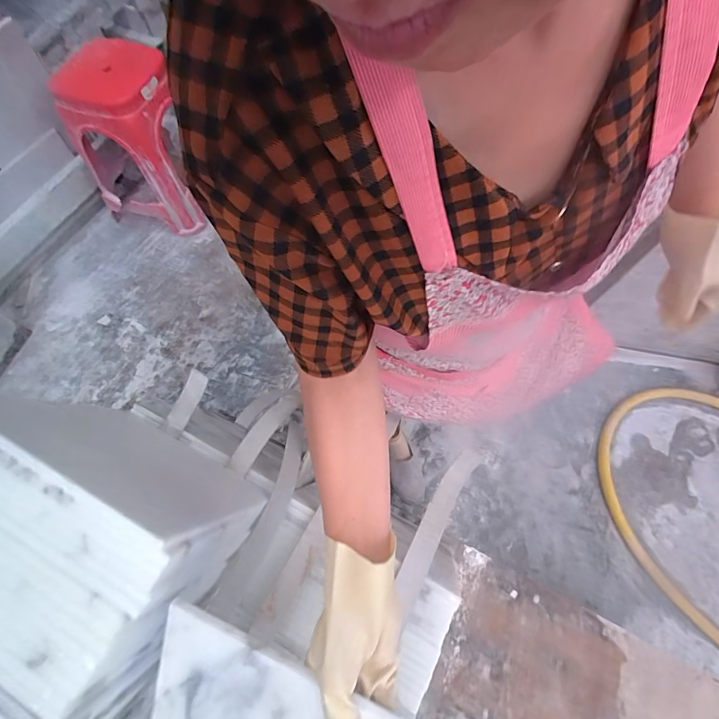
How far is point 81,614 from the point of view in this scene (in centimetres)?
32.7

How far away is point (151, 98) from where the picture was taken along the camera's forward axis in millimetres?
1253

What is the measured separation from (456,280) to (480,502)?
3.321 ft

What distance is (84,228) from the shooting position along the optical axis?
154.0 cm

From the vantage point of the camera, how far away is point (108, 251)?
152.5cm

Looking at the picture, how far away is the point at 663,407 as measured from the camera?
1.241m

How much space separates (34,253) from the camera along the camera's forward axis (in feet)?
4.595

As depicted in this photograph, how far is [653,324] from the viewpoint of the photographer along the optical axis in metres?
1.124

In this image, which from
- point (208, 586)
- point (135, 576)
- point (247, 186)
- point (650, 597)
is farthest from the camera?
point (650, 597)

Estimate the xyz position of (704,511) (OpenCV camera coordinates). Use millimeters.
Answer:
(956, 423, 1116)

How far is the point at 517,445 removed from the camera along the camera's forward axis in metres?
1.223

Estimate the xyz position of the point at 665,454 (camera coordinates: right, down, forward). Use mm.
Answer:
(903, 280, 1187)

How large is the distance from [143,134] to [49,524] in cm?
130.8

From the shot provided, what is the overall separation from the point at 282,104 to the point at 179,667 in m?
0.438

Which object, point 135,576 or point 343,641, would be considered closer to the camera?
point 343,641

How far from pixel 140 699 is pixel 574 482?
113.0 cm

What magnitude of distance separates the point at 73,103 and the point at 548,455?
1.723 meters

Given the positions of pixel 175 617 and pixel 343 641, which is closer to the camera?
pixel 343 641

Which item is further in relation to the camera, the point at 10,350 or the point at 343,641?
the point at 10,350

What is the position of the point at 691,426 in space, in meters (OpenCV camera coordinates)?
(1.005, 0.203, 1.220)

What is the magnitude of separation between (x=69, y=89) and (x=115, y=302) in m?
0.638

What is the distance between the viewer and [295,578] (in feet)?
1.911

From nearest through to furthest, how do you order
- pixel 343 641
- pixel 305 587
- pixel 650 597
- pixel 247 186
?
pixel 247 186 < pixel 343 641 < pixel 305 587 < pixel 650 597
